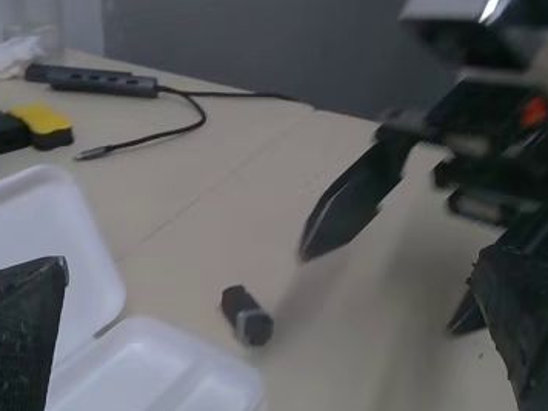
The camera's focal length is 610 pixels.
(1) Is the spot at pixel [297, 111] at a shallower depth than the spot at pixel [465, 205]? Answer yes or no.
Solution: no
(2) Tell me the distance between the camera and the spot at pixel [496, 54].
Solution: about 9.4 inches
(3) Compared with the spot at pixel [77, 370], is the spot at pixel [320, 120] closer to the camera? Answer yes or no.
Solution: no
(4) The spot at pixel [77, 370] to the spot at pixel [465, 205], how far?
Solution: about 8.1 inches
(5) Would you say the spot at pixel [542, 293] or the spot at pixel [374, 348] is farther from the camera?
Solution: the spot at pixel [374, 348]
